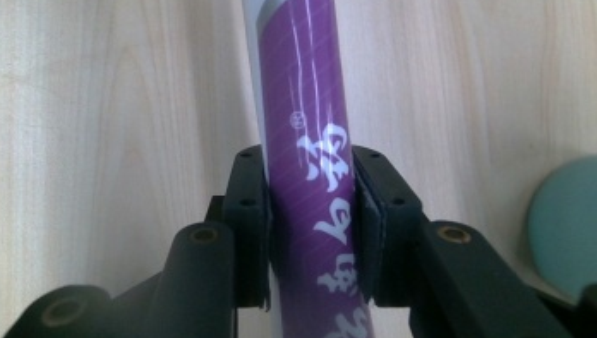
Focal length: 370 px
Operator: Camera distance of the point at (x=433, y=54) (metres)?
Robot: About 0.173 metres from the camera.
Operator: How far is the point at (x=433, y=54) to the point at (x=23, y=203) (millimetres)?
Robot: roughly 190 millimetres
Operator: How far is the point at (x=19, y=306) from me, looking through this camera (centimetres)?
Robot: Depth: 14.6 centimetres.
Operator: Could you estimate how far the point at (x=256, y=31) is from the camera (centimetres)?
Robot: I'd say 8.5 centimetres.
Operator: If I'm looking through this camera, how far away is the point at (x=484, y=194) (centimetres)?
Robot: Approximately 17.3 centimetres.
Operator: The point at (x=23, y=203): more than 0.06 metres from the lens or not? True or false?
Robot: true
